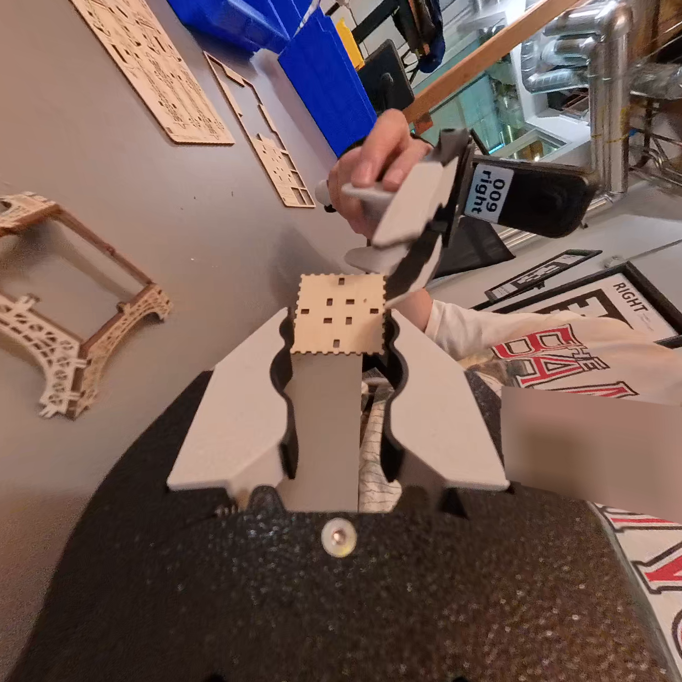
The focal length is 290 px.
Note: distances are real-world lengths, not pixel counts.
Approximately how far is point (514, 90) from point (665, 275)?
11.926 ft

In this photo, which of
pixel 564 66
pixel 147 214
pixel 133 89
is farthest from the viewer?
pixel 564 66

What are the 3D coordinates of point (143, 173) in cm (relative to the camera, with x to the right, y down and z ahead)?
(-12.3, -10.5, 17.9)

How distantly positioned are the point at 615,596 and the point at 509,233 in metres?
4.423

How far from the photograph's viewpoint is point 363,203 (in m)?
0.224

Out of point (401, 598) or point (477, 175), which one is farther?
point (477, 175)

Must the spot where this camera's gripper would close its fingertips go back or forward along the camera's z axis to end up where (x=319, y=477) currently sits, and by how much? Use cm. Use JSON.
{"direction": "forward", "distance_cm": 6.4}

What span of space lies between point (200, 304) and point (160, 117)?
145 millimetres

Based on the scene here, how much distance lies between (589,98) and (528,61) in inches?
58.38

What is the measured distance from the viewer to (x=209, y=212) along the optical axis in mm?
218

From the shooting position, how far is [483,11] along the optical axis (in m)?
4.232

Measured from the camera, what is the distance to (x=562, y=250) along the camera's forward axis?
10.770 feet

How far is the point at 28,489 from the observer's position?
9.5 centimetres

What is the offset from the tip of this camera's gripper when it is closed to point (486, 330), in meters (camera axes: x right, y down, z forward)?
(0.221, -0.001, 0.281)

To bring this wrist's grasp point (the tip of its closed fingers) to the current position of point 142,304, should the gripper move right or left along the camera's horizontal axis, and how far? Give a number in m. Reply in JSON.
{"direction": "left", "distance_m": 0.087}

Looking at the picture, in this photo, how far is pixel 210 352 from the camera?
17.5 cm

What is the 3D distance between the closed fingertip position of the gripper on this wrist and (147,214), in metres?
0.133

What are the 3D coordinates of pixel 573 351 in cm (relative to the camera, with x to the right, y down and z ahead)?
(28.9, 1.3, 35.5)

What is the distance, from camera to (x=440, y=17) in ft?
6.500

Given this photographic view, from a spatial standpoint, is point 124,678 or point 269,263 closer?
point 124,678

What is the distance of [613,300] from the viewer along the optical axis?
0.664 meters

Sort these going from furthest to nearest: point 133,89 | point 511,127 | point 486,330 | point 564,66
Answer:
point 511,127
point 564,66
point 486,330
point 133,89

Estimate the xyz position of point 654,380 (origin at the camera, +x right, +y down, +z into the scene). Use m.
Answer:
(0.329, 0.042, 0.300)

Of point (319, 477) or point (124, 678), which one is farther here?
point (319, 477)

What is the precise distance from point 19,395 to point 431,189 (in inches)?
7.57

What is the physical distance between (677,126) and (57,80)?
177.19 inches

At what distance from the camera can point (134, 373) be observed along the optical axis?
0.135 m
